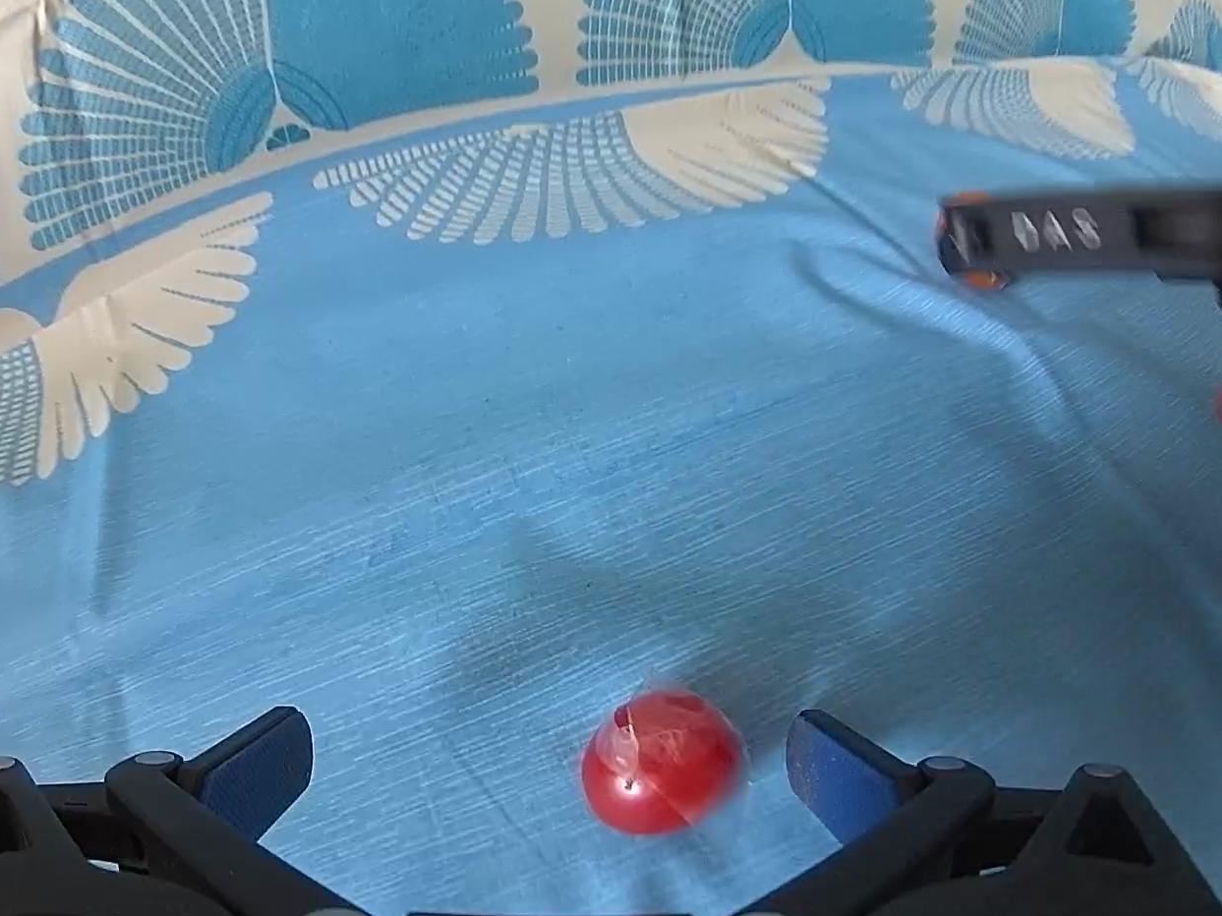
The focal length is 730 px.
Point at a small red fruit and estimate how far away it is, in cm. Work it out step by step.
Position in the image: (662, 774)
Endpoints: (596, 817), (721, 713)
Apparent size = √((721 - 596)² + (817 - 713)²) = 163 px
Physical size ≈ 3.3 cm
Depth = focal length · physical size / apparent size = 730 · 3.3 / 163 = 14.8 cm
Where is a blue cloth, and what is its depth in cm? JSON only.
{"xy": [478, 433], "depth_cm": 22.4}
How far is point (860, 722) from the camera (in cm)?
15.8
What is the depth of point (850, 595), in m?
0.177
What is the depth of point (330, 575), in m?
0.200
